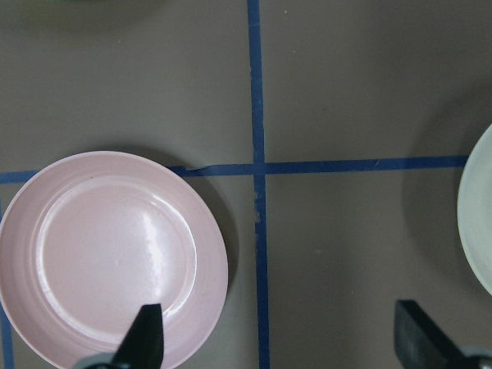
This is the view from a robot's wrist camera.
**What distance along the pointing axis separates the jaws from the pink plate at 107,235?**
179 mm.

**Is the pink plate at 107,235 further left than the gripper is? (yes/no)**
Yes.

